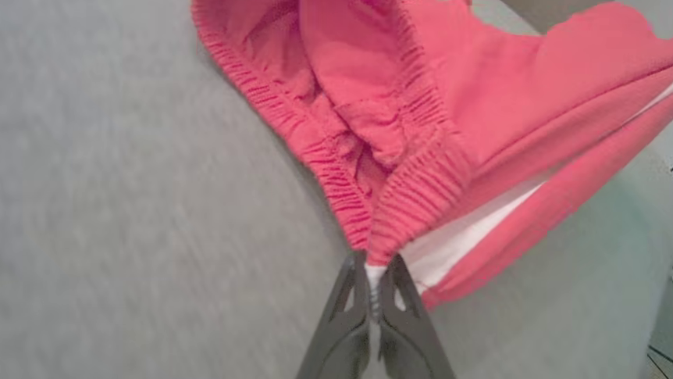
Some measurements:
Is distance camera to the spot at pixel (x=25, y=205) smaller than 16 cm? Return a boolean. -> True
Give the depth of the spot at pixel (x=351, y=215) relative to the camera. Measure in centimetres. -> Its depth is about 14.4 cm.
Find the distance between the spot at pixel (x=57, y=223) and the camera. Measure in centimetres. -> That's 11.3 cm.
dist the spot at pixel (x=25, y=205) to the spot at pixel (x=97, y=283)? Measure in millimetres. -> Around 32 mm, point to point.
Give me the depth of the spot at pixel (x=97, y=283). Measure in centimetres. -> About 10.7 cm from the camera.
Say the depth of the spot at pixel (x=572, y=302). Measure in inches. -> Roughly 7.6 in.
